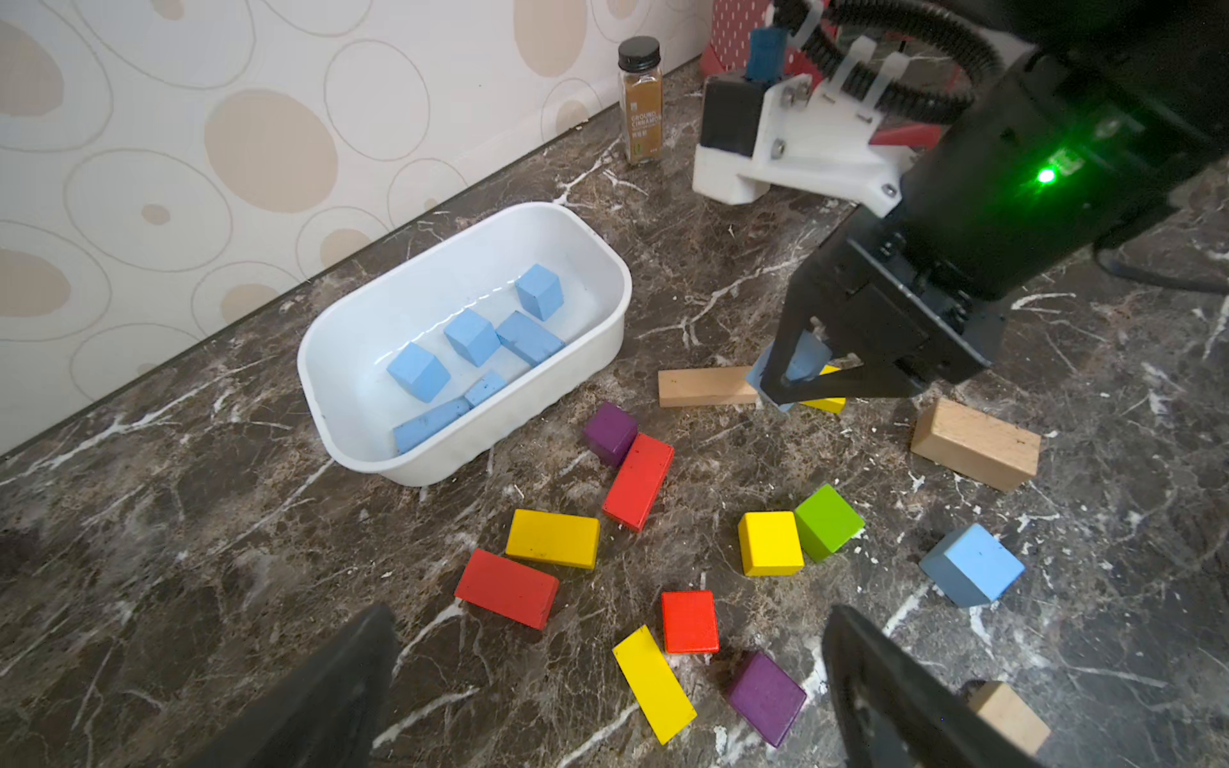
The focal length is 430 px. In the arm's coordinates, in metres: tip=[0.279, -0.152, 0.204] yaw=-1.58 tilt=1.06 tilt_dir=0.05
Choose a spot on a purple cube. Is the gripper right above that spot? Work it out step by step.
Purple cube: at (610, 432)
Going straight down, the gripper lands at: (646, 662)
Error right in the picture ≈ -0.018 m
Error up in the picture ≈ 0.131 m
Picture right, in the arm's axes = (cos(yaw), sin(yaw)) = (cos(-1.58), sin(-1.58)) = (-0.009, -1.000)
Picture up, in the arm's axes = (-sin(yaw), cos(yaw)) = (1.000, -0.009)
Move = error right × picture right + error up × picture up = -0.018 × (-0.009, -1.000) + 0.131 × (1.000, -0.009) = (0.131, 0.017) m
Goal = tip + move = (0.279, -0.152) + (0.131, 0.017) = (0.410, -0.135) m
Distance to move = √(0.131² + 0.017²) = 0.132 m
Lined up (within 0.02 m)? 0.132 ≥ 0.02, so no
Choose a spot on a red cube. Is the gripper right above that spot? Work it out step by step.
Red cube: at (690, 621)
Going straight down, the gripper lands at: (646, 662)
Error right in the picture ≈ 0.027 m
Error up in the picture ≈ 0.017 m
Picture right, in the arm's axes = (cos(yaw), sin(yaw)) = (cos(-1.58), sin(-1.58)) = (-0.009, -1.000)
Picture up, in the arm's axes = (-sin(yaw), cos(yaw)) = (1.000, -0.009)
Move = error right × picture right + error up × picture up = 0.027 × (-0.009, -1.000) + 0.017 × (1.000, -0.009) = (0.017, -0.027) m
Goal = tip + move = (0.279, -0.152) + (0.017, -0.027) = (0.296, -0.179) m
Distance to move = √(0.017² + (-0.027)²) = 0.032 m
Lined up (within 0.02 m)? 0.032 ≥ 0.02, so no
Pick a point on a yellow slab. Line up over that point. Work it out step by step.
Yellow slab: at (655, 685)
Going straight down, the gripper lands at: (646, 662)
Error right in the picture ≈ 0.004 m
Error up in the picture ≈ -0.011 m
Picture right, in the arm's axes = (cos(yaw), sin(yaw)) = (cos(-1.58), sin(-1.58)) = (-0.009, -1.000)
Picture up, in the arm's axes = (-sin(yaw), cos(yaw)) = (1.000, -0.009)
Move = error right × picture right + error up × picture up = 0.004 × (-0.009, -1.000) + (-0.011) × (1.000, -0.009) = (-0.011, -0.004) m
Goal = tip + move = (0.279, -0.152) + (-0.011, -0.004) = (0.268, -0.156) m
Distance to move = √((-0.011)² + (-0.004)²) = 0.012 m
Already lined up (within 0.02 m)? 0.012 < 0.02, so yes
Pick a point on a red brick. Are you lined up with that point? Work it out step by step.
Red brick: at (638, 482)
Going straight down, the gripper lands at: (646, 662)
Error right in the picture ≈ 0.000 m
Error up in the picture ≈ 0.101 m
Picture right, in the arm's axes = (cos(yaw), sin(yaw)) = (cos(-1.58), sin(-1.58)) = (-0.009, -1.000)
Picture up, in the arm's axes = (-sin(yaw), cos(yaw)) = (1.000, -0.009)
Move = error right × picture right + error up × picture up = 0.000 × (-0.009, -1.000) + 0.101 × (1.000, -0.009) = (0.101, -0.001) m
Goal = tip + move = (0.279, -0.152) + (0.101, -0.001) = (0.380, -0.153) m
Distance to move = √(0.101² + (-0.001)²) = 0.101 m
Lined up (within 0.02 m)? 0.101 ≥ 0.02, so no
